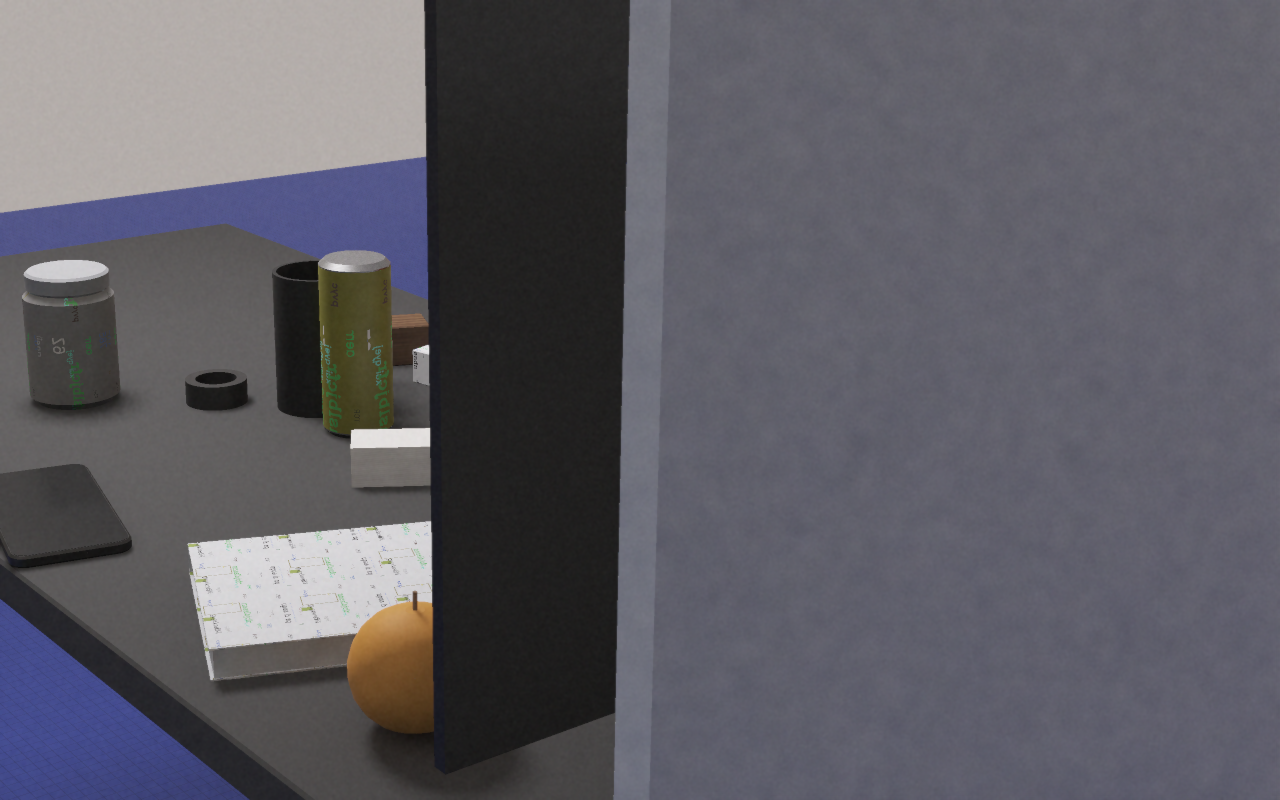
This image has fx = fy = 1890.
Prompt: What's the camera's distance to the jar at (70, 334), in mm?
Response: It's 1437 mm away.

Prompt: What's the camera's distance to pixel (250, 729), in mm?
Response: It's 985 mm away.

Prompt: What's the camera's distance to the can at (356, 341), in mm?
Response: It's 1385 mm away.

